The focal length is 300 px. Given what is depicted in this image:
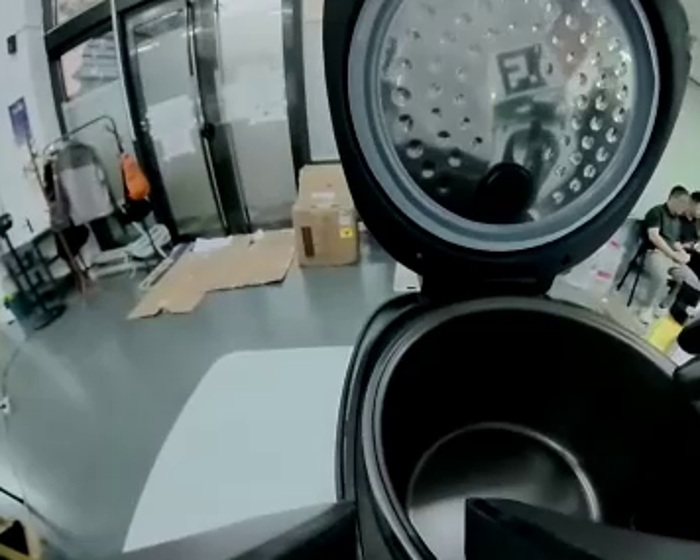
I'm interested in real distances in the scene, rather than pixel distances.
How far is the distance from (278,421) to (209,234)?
3.234 m

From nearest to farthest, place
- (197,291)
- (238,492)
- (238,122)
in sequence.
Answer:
1. (238,492)
2. (197,291)
3. (238,122)

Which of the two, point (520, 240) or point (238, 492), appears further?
point (238, 492)

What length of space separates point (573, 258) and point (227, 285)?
241.0 cm

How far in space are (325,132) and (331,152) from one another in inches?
7.44

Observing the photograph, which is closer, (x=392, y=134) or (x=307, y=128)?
(x=392, y=134)

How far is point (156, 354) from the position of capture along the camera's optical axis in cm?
172.0

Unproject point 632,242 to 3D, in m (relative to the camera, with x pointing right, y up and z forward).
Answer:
(2.695, 0.544, 2.186)

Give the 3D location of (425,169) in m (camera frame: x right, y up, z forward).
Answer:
(0.050, 0.079, 0.206)

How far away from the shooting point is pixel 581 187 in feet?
0.670

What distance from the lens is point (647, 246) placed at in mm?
2046

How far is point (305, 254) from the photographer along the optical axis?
2439 mm

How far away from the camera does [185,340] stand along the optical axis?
1.799 meters

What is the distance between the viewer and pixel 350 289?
211.5cm

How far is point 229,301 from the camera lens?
2.136m

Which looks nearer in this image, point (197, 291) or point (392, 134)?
point (392, 134)

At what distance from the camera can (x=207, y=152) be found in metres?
2.809

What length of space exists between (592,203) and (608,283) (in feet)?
9.310

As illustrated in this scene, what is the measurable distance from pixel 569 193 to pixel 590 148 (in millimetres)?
41

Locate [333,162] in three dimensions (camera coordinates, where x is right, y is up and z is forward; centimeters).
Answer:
(-17.9, 114.5, 294.2)

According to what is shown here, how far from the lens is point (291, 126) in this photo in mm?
2744

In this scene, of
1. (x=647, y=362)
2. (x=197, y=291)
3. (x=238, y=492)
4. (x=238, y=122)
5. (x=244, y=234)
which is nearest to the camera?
(x=647, y=362)

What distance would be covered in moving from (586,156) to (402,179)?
0.500ft
